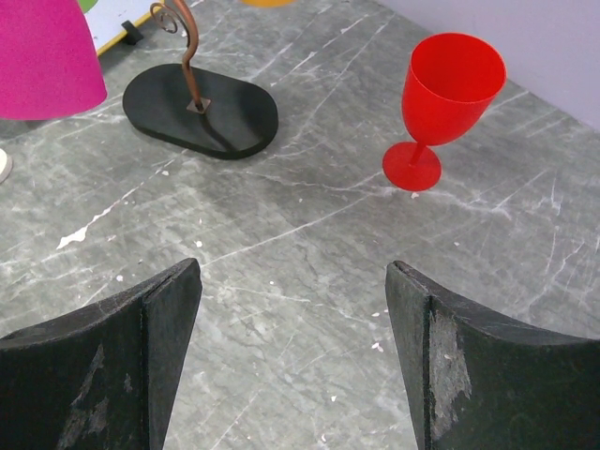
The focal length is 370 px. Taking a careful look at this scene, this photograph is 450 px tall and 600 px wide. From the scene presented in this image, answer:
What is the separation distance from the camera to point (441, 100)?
0.310m

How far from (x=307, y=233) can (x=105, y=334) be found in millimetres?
362

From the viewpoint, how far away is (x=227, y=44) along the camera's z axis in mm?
569

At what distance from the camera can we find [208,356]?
1.240 feet

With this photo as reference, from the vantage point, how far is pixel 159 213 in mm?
447

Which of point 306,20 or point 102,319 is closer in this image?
point 102,319

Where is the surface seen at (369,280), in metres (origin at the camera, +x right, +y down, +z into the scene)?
(0.070, 0.065, 0.411)

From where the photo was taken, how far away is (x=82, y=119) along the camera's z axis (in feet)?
1.666

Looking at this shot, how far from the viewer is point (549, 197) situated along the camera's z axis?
1.492 ft

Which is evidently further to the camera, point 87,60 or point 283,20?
point 283,20

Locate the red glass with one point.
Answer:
(445, 94)

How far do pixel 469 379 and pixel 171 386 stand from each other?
87mm

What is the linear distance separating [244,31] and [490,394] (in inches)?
24.68

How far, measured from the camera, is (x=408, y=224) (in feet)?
1.444

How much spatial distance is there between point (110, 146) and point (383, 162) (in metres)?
0.363

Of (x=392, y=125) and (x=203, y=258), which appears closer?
(x=203, y=258)

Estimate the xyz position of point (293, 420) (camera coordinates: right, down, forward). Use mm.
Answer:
(-13, 191, 354)

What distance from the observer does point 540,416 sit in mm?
60
